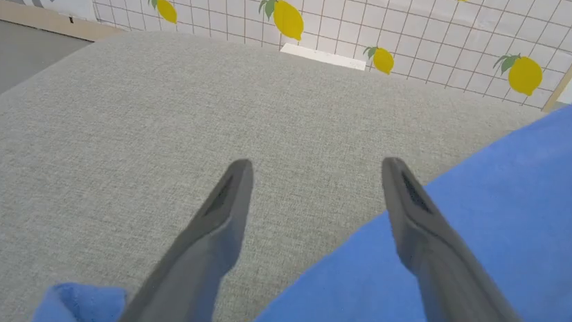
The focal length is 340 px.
estimated depth of the spot at pixel (142, 52) (inches): 13.9
farthest of the spot at pixel (163, 210) and the spot at pixel (102, 306): spot at pixel (163, 210)
range to the spot at pixel (37, 291) (inches): 6.4
farther object (the spot at pixel (444, 278) | the spot at pixel (157, 248)): spot at pixel (157, 248)
spatial distance the spot at pixel (444, 278) to the spot at pixel (157, 248) (inches): 6.0
the spot at pixel (217, 79) camera distance (inches): 12.4
the spot at pixel (142, 52) distance from the spot at pixel (217, 79) (inches): 4.0
direct distance the spot at pixel (37, 291)–the spot at pixel (102, 306) (inches): 1.5
